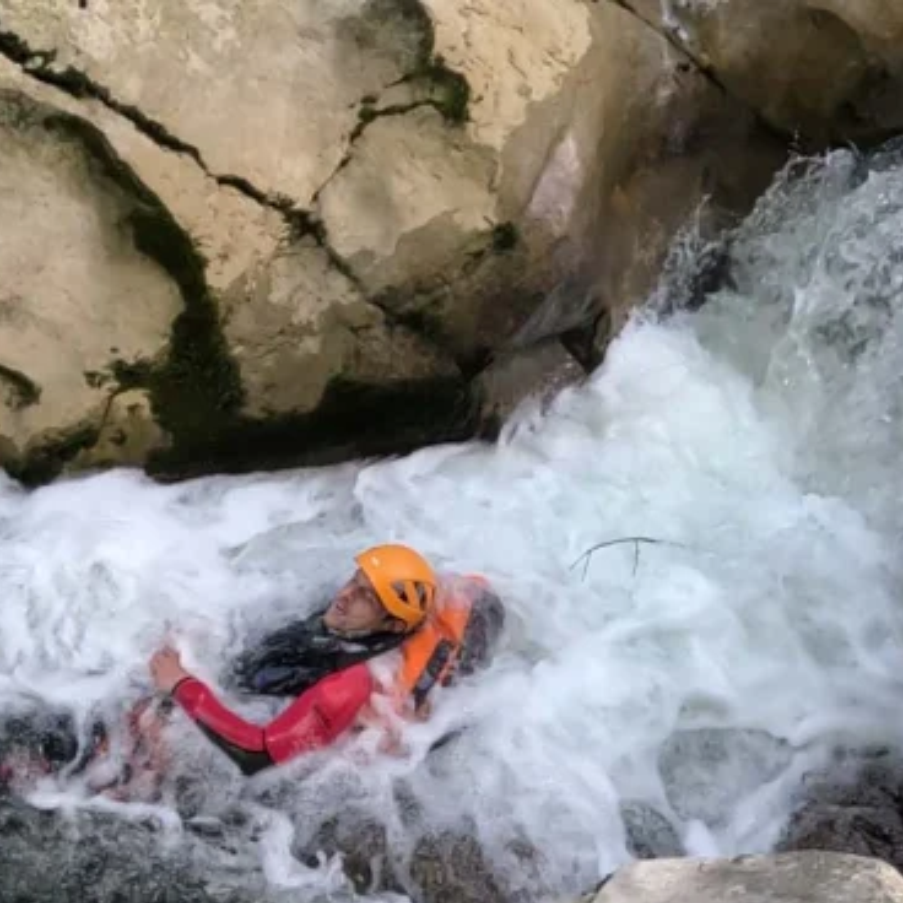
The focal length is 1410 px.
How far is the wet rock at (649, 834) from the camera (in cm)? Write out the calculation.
Opposite edges: (624, 831), (679, 832)
Physical span ≈ 19.7 cm
Span in pixels = √((679 - 624)² + (832 - 831)²) = 55 px
Distance = focal length · physical span / span in pixels = 1410 · 19.7 / 55 = 505.0 cm
